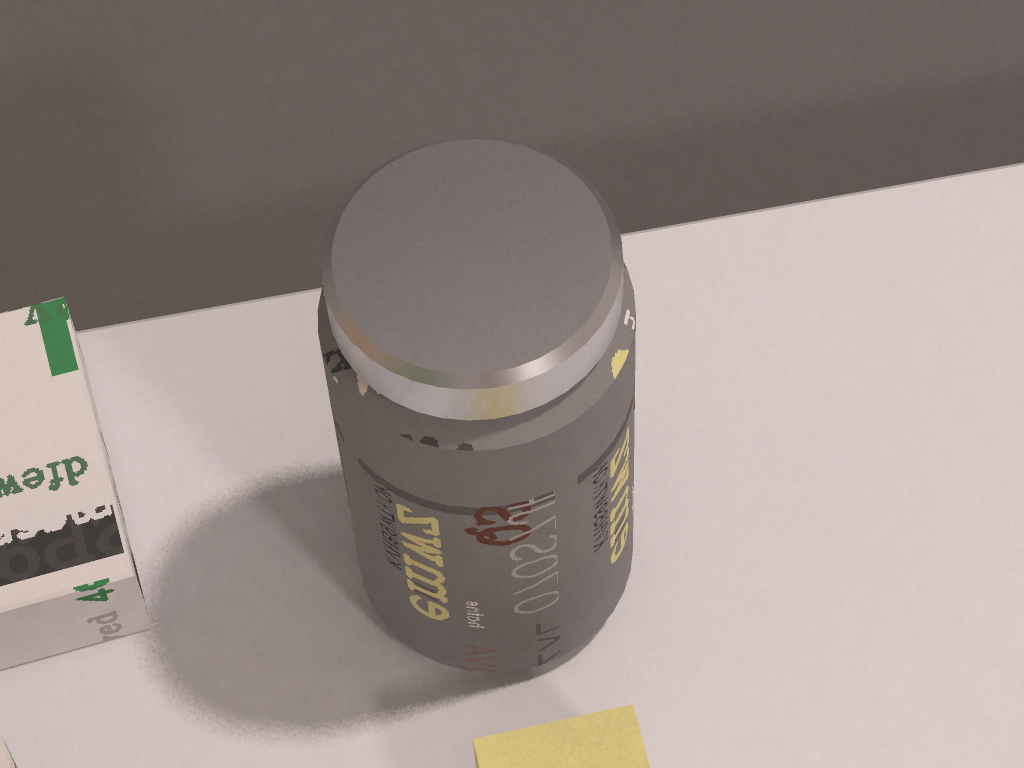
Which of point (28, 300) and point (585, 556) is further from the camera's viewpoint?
point (28, 300)

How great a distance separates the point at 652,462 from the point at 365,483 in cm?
10.2

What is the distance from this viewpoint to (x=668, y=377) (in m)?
0.628

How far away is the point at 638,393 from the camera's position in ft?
2.054

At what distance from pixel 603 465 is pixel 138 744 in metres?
0.128

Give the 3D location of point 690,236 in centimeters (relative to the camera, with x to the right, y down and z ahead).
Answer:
(4.2, -3.5, 64.8)

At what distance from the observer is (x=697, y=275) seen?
0.642 metres

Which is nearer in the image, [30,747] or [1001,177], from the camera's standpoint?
[30,747]

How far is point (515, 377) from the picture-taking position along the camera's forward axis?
48.7 cm

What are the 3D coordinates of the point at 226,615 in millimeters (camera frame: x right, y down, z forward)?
(-63, 51, 601)

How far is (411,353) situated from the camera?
489mm

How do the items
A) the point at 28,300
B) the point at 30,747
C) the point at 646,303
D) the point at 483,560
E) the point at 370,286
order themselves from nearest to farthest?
the point at 370,286 → the point at 483,560 → the point at 30,747 → the point at 646,303 → the point at 28,300

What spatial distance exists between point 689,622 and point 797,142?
252 millimetres

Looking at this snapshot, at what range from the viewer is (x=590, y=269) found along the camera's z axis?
1.631 ft

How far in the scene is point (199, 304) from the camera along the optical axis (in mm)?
823

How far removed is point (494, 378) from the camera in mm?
487

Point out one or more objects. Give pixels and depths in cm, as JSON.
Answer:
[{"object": "jar", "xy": [483, 399], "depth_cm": 49.1}]

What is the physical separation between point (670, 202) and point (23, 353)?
27.4cm
